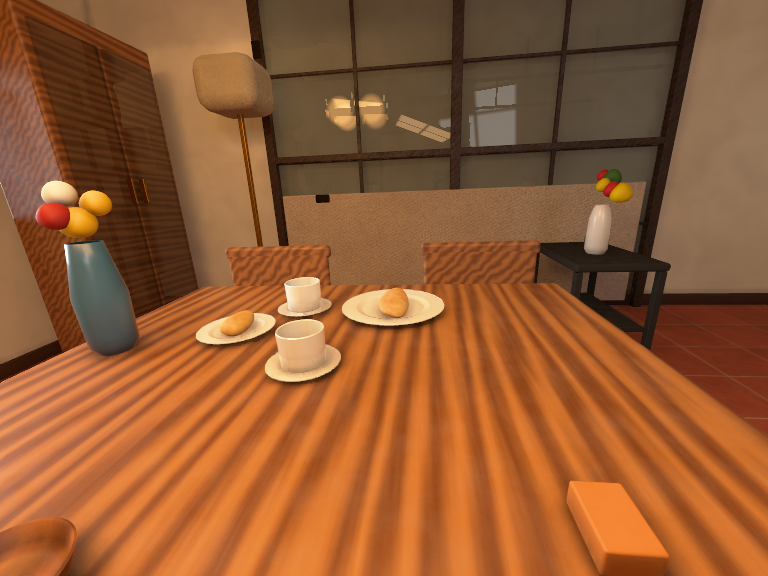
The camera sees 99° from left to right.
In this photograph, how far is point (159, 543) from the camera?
319 mm

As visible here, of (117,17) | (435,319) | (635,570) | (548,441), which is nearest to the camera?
(635,570)

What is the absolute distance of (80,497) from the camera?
1.220 ft

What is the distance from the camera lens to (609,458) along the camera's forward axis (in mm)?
394

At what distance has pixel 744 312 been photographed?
104.53 inches

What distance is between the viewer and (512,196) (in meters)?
2.693

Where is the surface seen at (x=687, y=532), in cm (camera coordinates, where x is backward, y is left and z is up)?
(-30.9, -28.7, -23.1)

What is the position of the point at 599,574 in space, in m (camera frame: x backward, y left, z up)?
(-0.279, -0.184, -0.245)

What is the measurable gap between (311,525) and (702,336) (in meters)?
3.032

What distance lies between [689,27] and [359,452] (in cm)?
345.7

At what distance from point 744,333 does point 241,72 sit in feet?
12.824

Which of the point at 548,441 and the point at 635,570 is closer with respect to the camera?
the point at 635,570

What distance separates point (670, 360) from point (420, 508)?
2.413m

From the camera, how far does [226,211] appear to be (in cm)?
308.8

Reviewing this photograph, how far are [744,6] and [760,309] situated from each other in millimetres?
2258

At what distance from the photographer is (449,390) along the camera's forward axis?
53.6 cm

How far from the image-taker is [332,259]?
9.884 feet

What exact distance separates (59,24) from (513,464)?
9.786 ft

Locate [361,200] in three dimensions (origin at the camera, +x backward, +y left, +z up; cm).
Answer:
(-282.7, 19.5, 75.7)

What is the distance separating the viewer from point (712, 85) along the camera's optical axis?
242.1 centimetres

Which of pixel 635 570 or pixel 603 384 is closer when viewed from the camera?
pixel 635 570

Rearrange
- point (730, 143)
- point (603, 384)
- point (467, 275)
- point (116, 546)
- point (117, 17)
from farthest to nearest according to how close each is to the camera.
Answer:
point (117, 17), point (730, 143), point (467, 275), point (603, 384), point (116, 546)

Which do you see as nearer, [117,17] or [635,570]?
[635,570]
